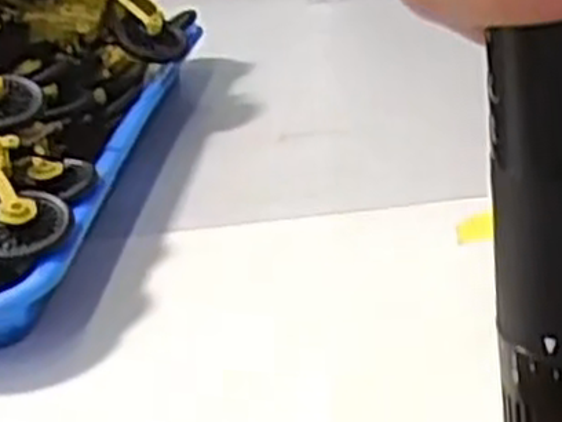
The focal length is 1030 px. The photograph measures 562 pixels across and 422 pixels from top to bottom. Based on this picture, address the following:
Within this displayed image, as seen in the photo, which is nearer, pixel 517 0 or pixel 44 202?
pixel 517 0

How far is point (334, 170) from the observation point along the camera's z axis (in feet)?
1.585

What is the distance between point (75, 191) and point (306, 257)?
0.096 metres

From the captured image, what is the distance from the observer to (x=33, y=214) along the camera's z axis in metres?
0.386

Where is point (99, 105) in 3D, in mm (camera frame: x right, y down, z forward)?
(-88, -52, 511)

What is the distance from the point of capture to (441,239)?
1.351 feet

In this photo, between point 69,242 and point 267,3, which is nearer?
point 69,242

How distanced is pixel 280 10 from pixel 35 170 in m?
0.370

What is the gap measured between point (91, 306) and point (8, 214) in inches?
1.89

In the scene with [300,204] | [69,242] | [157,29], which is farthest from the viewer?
[157,29]

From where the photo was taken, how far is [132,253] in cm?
43.7

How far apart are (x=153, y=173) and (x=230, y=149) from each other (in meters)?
0.044

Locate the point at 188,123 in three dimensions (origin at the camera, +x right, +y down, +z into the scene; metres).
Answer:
(-0.050, -0.047, 0.563)

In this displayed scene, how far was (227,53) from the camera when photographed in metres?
0.661

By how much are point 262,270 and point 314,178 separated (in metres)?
0.078

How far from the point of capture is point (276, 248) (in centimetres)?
42.3

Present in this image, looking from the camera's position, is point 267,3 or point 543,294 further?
point 267,3

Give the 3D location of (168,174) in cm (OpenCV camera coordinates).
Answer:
(-5.3, -1.7, 49.7)

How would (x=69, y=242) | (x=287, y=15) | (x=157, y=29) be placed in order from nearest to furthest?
(x=69, y=242), (x=157, y=29), (x=287, y=15)

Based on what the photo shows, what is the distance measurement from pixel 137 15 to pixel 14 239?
7.56 inches

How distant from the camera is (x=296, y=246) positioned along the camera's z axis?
1.388 feet

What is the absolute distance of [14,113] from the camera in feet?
1.459

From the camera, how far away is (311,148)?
51.4 cm
